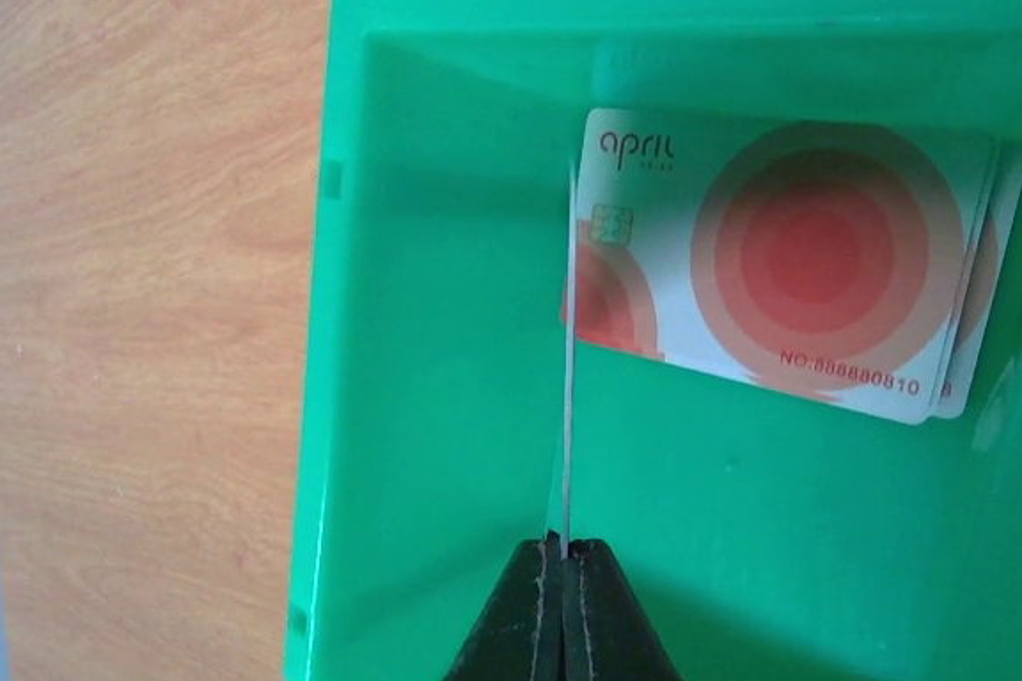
Input: What does the card located at (785, 258) measure across, in inches?
Output: 2.2 in.
Input: what length is the card located at (785, 258)
I need it in inches.
Output: 3.3 in.
